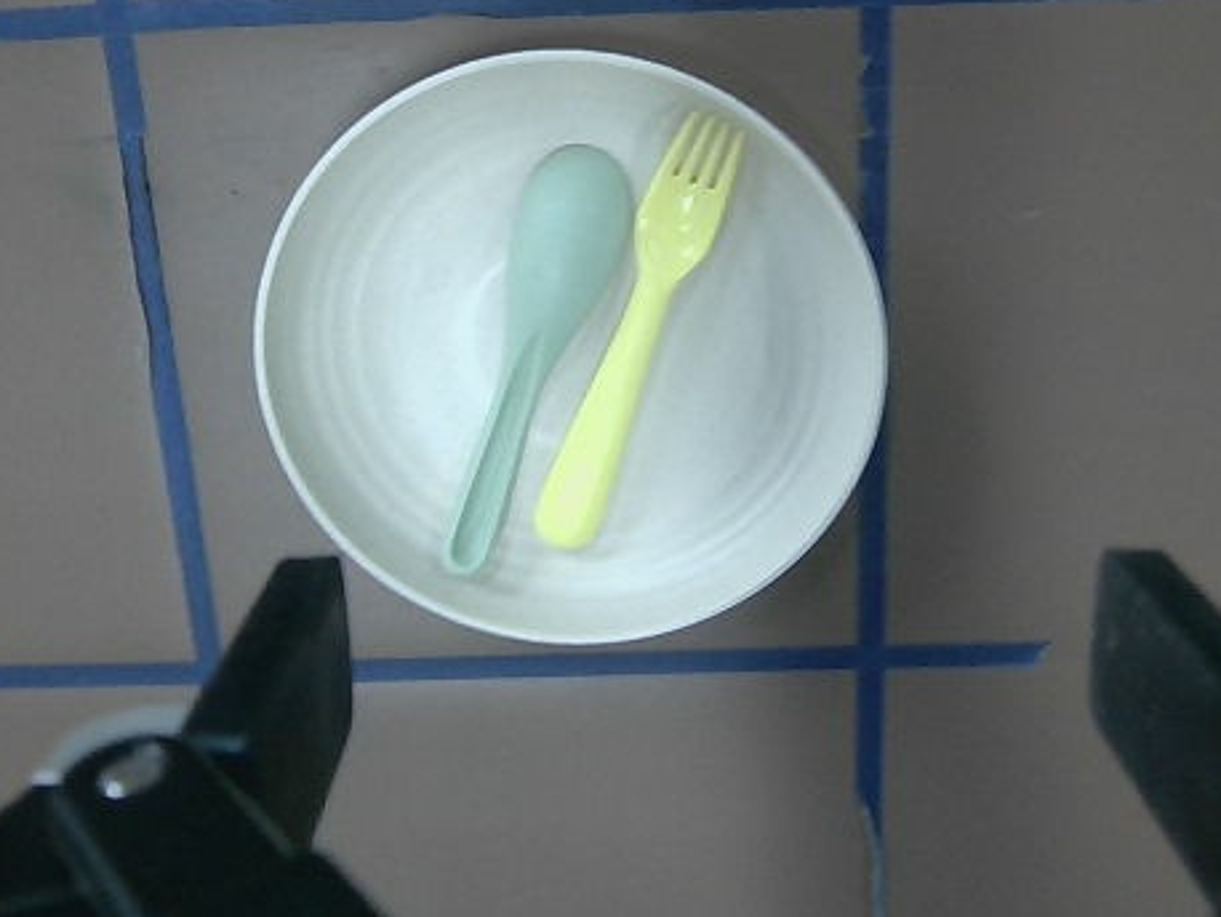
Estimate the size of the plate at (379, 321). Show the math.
True size ≈ 20.3 cm
Edges: (254, 347), (886, 347)
Size in pixels = 886 - 254 = 632 px
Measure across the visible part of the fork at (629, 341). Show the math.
True size ≈ 15.8 cm
Edges: (549, 543), (719, 117)
Size in pixels = √((719 - 549)² + (543 - 117)²) = 459 px
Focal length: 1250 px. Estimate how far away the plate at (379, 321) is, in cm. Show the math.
Distance = focal length · true size / size in pixels = 1250 · 20.3 / 632 = 40.2 cm
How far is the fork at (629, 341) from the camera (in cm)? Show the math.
Distance = focal length · true size / size in pixels = 1250 · 15.8 / 459 = 43.0 cm
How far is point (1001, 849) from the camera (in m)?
0.48
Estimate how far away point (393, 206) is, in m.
0.41
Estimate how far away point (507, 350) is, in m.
0.42
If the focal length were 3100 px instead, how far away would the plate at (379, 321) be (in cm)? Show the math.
Distance = focal length · true size / size in pixels = 3100 · 20.3 / 632 = 99.6 cm
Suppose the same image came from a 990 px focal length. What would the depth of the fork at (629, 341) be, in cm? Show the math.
Distance = focal length · true size / size in pixels = 990 · 15.8 / 459 = 34.1 cm
